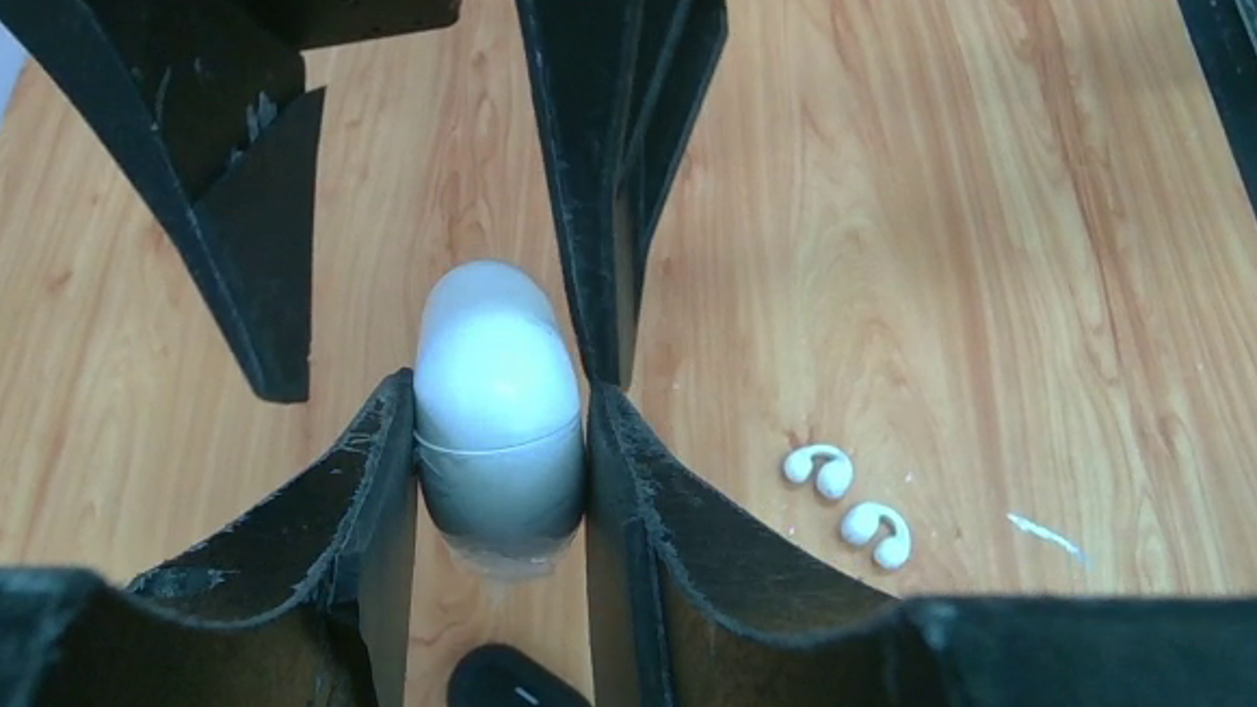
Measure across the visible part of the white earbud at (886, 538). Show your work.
True size ≈ 2.8 cm
Edge pixels: (850, 510), (908, 555)
Size in pixels = sqrt((908 - 850)^2 + (555 - 510)^2) = 73 px
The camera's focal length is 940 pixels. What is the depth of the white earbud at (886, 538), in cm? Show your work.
Distance = focal length * true size / size in pixels = 940 * 2.8 / 73 = 36.1 cm
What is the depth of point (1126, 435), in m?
0.38
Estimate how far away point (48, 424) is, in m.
0.50
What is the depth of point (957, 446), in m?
0.40
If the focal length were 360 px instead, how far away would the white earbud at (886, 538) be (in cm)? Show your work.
Distance = focal length * true size / size in pixels = 360 * 2.8 / 73 = 13.8 cm
